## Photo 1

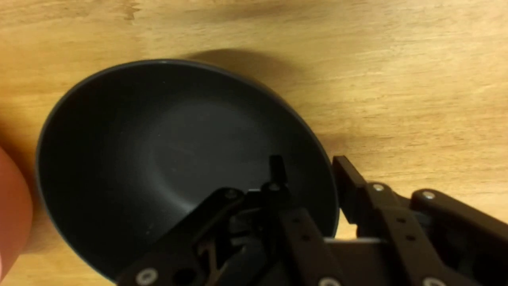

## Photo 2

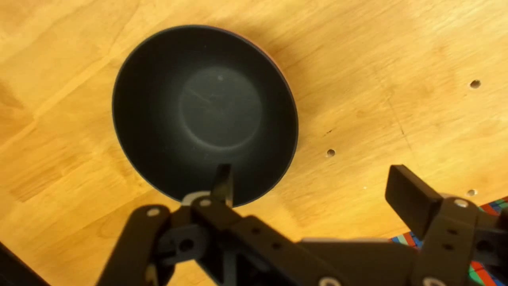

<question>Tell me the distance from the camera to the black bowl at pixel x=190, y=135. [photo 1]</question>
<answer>20.4 centimeters</answer>
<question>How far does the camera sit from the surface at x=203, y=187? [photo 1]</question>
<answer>22.2 centimeters</answer>
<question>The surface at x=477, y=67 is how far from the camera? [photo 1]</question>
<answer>17.9 centimeters</answer>
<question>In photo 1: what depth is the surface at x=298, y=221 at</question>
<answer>9.6 centimeters</answer>
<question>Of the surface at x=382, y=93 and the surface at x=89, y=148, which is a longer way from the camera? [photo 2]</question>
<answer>the surface at x=89, y=148</answer>
